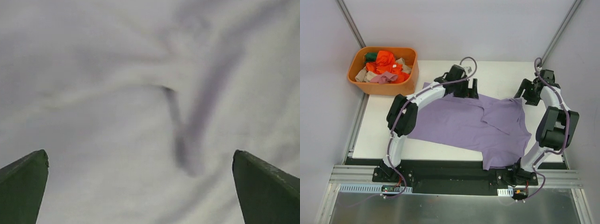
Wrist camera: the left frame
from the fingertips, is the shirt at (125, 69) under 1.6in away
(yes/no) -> no
